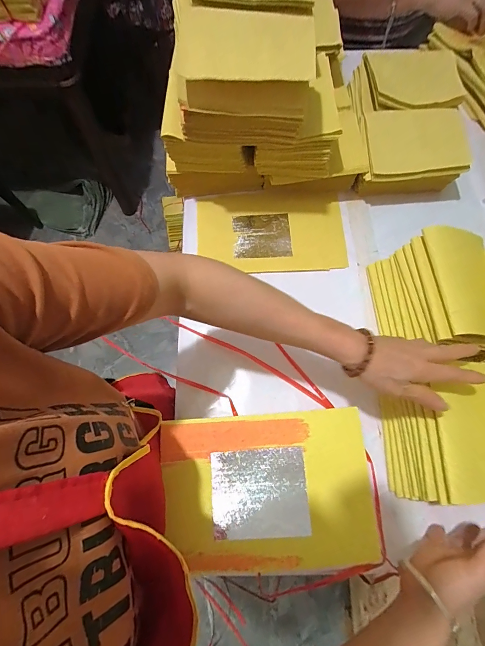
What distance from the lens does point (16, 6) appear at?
2.825 feet

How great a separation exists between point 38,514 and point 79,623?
0.072 metres

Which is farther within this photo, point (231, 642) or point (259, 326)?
point (231, 642)

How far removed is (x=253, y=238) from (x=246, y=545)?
45.3 centimetres

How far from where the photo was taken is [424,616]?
28.3cm

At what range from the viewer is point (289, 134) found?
0.436m

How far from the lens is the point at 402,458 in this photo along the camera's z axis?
1.386 feet

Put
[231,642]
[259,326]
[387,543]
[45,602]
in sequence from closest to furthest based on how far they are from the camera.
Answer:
[45,602] < [259,326] < [387,543] < [231,642]

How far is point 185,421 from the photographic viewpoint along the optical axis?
0.373 meters

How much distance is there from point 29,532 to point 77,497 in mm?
30

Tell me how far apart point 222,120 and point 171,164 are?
0.143 meters

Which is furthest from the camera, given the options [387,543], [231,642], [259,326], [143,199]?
[143,199]

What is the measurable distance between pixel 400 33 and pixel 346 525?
1.143 meters

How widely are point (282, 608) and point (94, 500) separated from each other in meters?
1.367

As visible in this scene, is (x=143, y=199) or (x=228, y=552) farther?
(x=143, y=199)

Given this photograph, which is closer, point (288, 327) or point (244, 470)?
point (288, 327)

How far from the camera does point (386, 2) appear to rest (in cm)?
66.7

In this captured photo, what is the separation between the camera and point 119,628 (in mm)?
190

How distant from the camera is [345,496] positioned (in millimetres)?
342

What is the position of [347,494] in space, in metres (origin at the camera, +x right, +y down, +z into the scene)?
(0.114, 0.188, 0.342)

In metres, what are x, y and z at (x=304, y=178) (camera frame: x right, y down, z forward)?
(0.106, -0.247, 0.534)

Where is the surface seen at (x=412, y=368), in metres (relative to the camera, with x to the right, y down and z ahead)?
(0.176, 0.047, 0.323)

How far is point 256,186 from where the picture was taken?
0.580m
